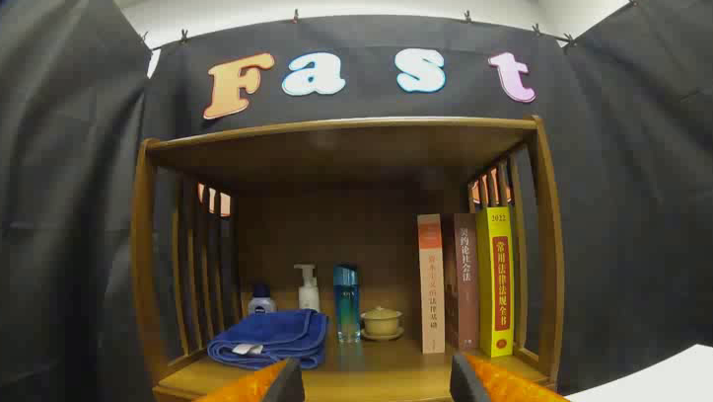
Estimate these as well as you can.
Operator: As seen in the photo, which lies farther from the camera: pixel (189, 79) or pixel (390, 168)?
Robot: pixel (189, 79)
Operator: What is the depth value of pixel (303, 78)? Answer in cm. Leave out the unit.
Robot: 123
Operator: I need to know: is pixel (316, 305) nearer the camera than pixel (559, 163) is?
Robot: Yes
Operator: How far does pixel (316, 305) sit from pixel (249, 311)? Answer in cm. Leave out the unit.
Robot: 15
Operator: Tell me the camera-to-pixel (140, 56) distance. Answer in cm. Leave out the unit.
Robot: 113
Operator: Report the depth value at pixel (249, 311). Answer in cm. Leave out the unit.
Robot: 64
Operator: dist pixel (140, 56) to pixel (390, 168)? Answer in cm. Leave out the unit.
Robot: 143
